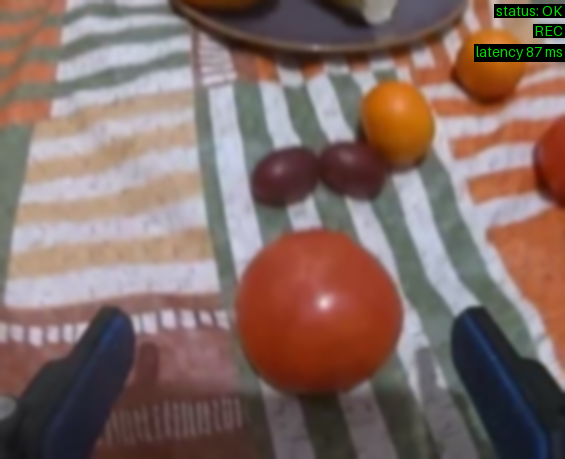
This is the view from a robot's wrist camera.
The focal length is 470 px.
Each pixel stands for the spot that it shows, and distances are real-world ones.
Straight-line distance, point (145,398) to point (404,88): 0.150 m.
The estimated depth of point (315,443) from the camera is 0.132 m.
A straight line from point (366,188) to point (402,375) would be 0.074 m long.
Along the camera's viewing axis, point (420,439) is 0.131 m out.
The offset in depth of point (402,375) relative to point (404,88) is -0.031 m.
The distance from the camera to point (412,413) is 0.137 m.
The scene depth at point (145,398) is 0.139 m.
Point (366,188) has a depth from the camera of 0.181 m.
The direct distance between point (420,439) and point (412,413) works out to 0.010 m.
